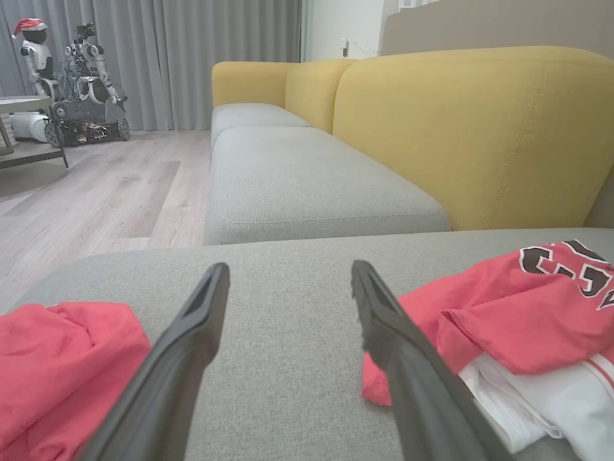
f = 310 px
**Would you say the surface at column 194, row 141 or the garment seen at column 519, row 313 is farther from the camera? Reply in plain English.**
Of the surface at column 194, row 141 and the garment seen at column 519, row 313, the one farther from the camera is the surface at column 194, row 141.

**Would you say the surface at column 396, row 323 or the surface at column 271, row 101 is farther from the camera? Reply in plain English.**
Of the surface at column 396, row 323 and the surface at column 271, row 101, the one farther from the camera is the surface at column 271, row 101.

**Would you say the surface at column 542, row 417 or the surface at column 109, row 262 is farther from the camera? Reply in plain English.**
Of the surface at column 542, row 417 and the surface at column 109, row 262, the one farther from the camera is the surface at column 109, row 262.

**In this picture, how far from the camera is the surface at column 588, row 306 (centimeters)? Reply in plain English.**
The z-distance from the camera to the surface at column 588, row 306 is 25.0 cm.

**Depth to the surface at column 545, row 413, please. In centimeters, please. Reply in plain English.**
The surface at column 545, row 413 sits 21.9 cm from the camera.

